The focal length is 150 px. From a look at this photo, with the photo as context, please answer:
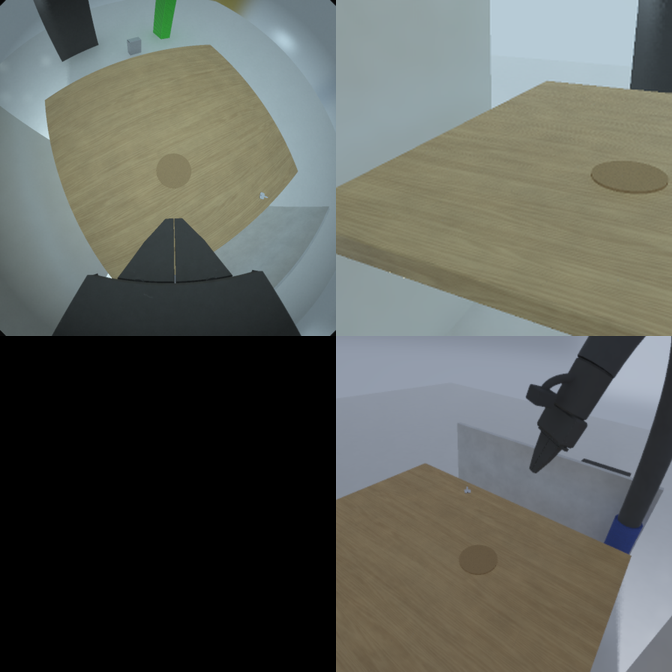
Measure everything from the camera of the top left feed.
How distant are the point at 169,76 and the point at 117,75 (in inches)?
8.02

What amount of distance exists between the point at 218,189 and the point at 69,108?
596 mm

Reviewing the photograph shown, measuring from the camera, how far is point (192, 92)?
1.600ft

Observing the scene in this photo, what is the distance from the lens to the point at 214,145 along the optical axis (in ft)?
1.500

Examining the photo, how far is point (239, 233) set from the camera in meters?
0.748

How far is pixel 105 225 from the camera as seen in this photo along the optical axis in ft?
1.220

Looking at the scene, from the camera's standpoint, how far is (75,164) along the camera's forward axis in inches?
15.39

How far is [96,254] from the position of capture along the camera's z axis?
0.350 metres

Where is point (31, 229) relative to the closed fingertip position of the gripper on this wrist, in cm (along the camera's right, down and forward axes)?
(-44.5, 14.4, 15.1)

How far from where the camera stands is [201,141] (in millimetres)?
454

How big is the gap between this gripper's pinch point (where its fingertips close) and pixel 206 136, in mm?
381

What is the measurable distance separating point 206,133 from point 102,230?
44.4 centimetres

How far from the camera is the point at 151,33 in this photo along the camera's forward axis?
4.787ft

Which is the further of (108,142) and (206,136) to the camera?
(206,136)

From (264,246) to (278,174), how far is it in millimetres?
336

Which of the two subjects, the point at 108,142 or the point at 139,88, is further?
the point at 139,88

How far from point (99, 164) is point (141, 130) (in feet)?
0.545

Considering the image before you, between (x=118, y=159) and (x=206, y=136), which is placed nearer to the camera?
(x=118, y=159)

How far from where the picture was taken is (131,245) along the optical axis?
0.371 m

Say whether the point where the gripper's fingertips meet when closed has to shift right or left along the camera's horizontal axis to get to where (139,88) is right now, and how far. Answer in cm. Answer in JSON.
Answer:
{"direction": "left", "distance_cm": 10.9}

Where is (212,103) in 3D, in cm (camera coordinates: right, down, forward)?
(16.5, -24.1, 48.9)

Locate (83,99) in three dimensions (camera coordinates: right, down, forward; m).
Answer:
(-0.313, -0.251, 0.432)

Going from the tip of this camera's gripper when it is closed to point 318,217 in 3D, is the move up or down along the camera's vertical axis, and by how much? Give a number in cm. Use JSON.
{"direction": "down", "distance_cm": 17.0}

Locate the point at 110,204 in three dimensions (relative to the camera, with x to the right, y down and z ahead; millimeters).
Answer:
(-164, 106, 385)

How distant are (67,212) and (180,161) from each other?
0.598 meters
